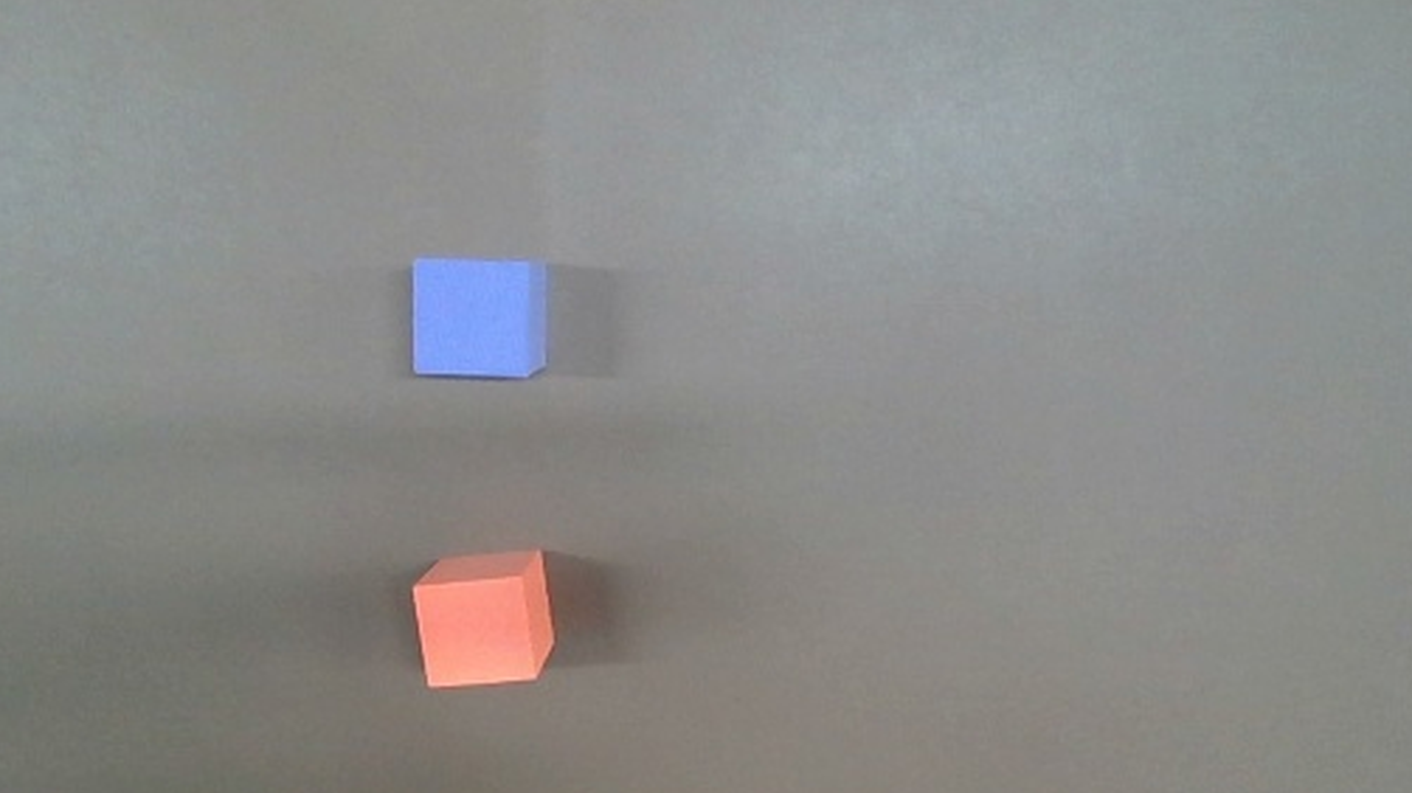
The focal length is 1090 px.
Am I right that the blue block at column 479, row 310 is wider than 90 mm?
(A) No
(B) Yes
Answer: A
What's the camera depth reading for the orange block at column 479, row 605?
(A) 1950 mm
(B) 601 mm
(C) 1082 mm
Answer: B
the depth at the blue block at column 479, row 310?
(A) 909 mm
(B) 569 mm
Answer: B
